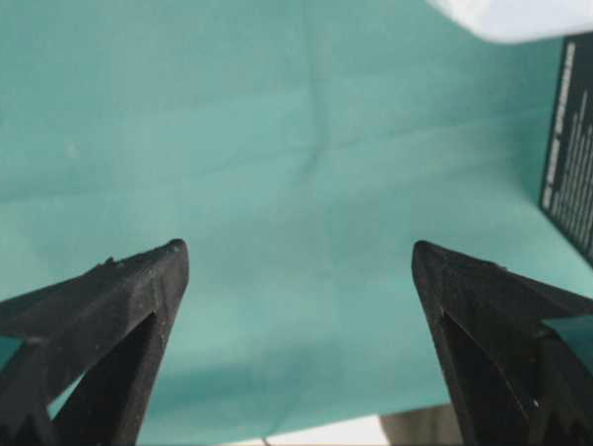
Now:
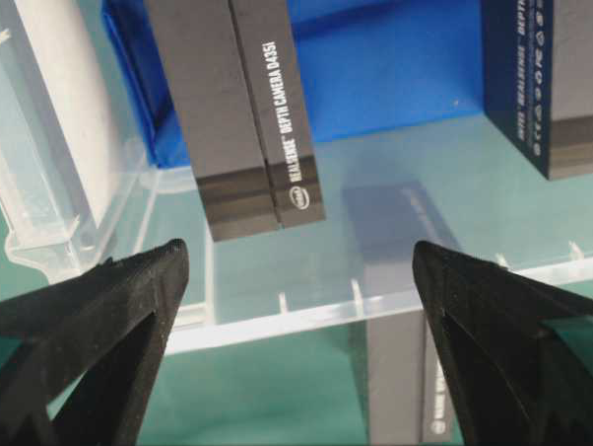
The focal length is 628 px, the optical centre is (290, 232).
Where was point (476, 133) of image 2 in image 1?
out of view
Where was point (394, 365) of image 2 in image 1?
out of view
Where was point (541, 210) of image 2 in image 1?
out of view
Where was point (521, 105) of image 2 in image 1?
out of view
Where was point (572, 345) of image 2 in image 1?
on the gripper
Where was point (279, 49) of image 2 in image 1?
out of view
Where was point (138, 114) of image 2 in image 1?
out of view
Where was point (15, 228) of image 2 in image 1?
out of view
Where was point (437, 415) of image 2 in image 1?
out of view
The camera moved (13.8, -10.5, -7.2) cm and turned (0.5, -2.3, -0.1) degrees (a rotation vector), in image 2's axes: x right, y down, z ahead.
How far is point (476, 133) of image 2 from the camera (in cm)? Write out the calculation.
Same point in image 1: out of view, so can't triangulate
Estimated depth ≈ 35.0 cm
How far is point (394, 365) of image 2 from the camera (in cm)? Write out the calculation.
Same point in image 1: out of view, so can't triangulate
Estimated depth ≈ 36.5 cm
